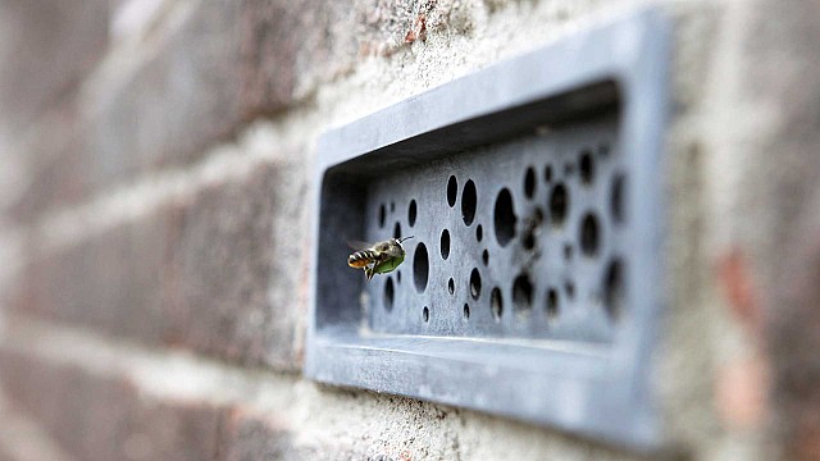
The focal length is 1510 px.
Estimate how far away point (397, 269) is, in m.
0.323
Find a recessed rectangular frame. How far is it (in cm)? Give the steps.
Position in the image: (482, 121)
Edges: (443, 401), (582, 32)
Size in pixels = √((582 - 443)² + (401 - 32)²) = 394 px
Real size ≈ 6.7 cm
Distance from the camera = focal length · real size / size in pixels = 1510 · 6.7 / 394 = 25.7 cm
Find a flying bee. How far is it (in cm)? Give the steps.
Position in the image: (378, 258)
Edges: (351, 266), (411, 237)
Size in pixels = √((411 - 351)² + (266 - 237)²) = 67 px
Real size ≈ 1.4 cm
Distance from the camera = focal length · real size / size in pixels = 1510 · 1.4 / 67 = 31.6 cm
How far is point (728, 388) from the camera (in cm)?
22.6
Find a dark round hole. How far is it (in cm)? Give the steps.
Position in the image: (614, 290)
Edges: (614, 320), (616, 259)
Size in pixels = √((616 - 614)² + (320 - 259)²) = 61 px
Real size ≈ 1.0 cm
Distance from the camera = focal length · real size / size in pixels = 1510 · 1.0 / 61 = 24.8 cm
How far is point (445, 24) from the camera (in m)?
0.305
